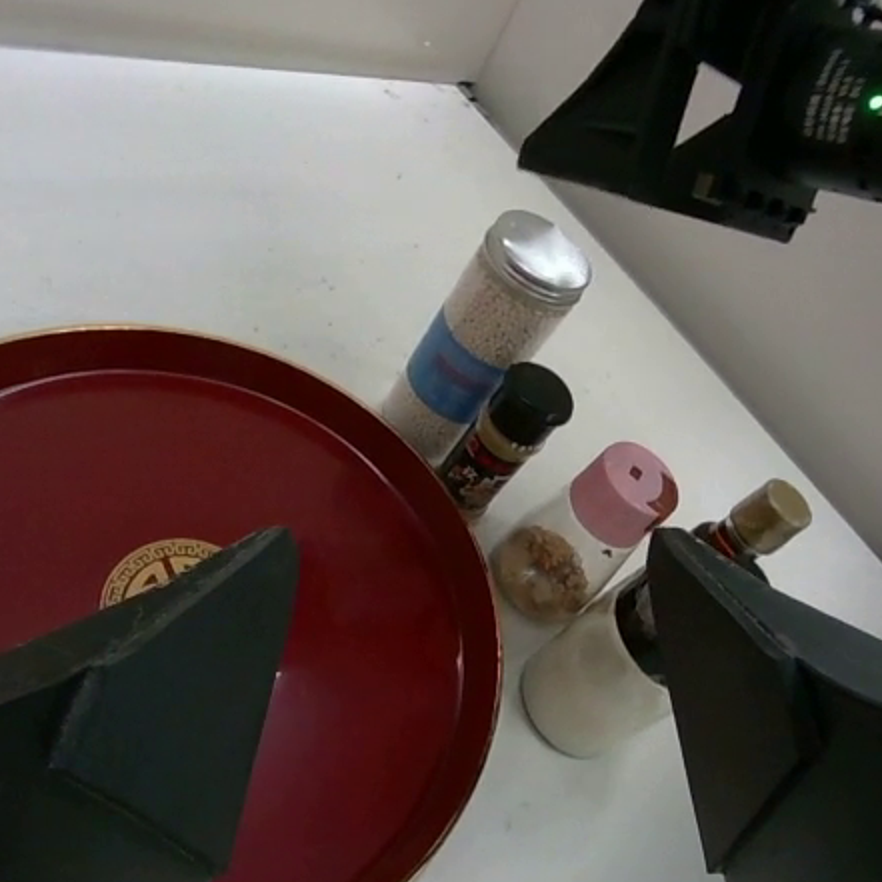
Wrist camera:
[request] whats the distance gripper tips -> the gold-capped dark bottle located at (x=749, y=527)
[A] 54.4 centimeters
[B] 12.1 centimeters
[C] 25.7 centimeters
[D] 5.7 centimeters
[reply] C
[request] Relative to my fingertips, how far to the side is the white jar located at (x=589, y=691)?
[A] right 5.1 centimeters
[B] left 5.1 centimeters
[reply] A
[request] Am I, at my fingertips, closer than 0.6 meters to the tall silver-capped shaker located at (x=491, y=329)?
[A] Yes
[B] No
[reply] A
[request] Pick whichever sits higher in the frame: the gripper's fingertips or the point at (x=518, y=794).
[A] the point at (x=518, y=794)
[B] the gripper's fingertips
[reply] B
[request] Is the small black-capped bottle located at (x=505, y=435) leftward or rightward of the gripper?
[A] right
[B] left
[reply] A
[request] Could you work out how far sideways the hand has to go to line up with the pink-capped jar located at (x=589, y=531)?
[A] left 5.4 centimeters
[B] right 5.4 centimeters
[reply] B
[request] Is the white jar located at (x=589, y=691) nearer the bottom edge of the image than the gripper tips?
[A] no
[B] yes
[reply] B
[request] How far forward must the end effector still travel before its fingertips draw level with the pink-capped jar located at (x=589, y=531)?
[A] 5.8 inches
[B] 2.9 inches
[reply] A
